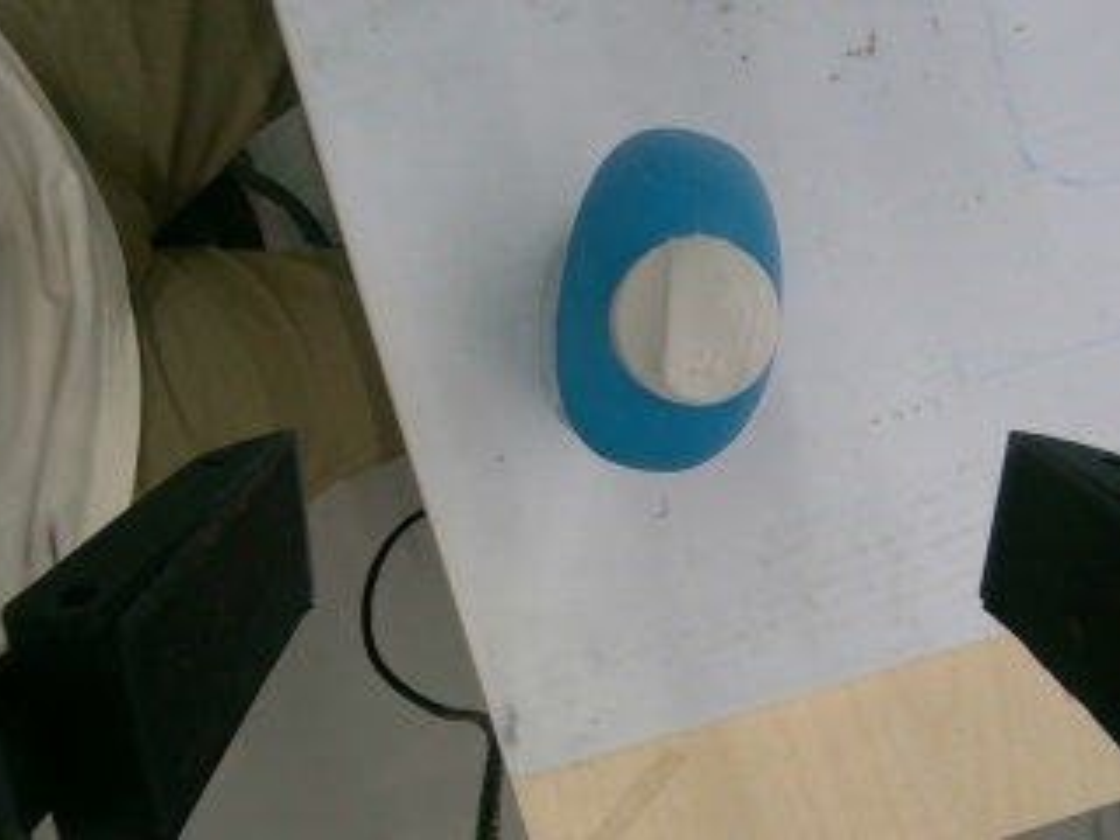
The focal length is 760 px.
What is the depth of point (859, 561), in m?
0.354
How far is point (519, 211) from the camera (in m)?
0.332
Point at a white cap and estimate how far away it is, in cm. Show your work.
Location: (694, 309)
Endpoints: (637, 261), (754, 377)
Size in the image = √((754 − 637)² + (377 − 261)²) = 165 px
Real size ≈ 3.2 cm
Depth = focal length × real size ÷ size in the image = 760 × 3.2 ÷ 165 = 14.7 cm
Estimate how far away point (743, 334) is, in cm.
14.2
